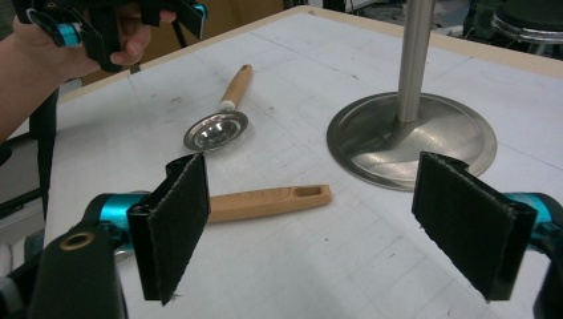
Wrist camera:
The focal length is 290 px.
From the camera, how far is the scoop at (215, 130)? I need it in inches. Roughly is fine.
13 inches
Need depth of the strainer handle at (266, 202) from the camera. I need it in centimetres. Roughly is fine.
22 centimetres
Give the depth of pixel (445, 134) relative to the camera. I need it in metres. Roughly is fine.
0.25 metres
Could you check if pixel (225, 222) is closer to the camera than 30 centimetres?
yes
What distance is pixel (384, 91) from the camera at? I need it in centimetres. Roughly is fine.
34 centimetres
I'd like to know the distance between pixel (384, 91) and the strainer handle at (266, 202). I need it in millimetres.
211 millimetres
